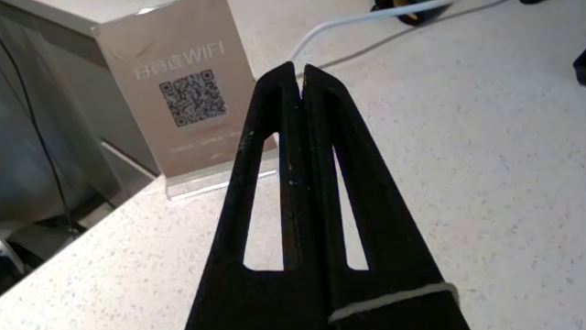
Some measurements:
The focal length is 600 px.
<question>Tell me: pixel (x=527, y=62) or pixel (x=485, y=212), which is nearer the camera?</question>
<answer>Pixel (x=485, y=212)</answer>
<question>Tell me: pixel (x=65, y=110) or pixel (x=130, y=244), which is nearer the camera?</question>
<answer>Pixel (x=130, y=244)</answer>
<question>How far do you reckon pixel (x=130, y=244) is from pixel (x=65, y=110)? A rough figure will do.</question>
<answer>Around 104 cm</answer>
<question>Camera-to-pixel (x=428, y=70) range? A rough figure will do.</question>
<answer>Around 55 cm</answer>
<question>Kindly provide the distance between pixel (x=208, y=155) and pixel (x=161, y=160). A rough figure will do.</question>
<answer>Around 4 cm</answer>
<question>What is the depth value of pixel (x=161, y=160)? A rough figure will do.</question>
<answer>Around 50 cm</answer>
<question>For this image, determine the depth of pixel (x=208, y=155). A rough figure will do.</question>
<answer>Around 50 cm</answer>
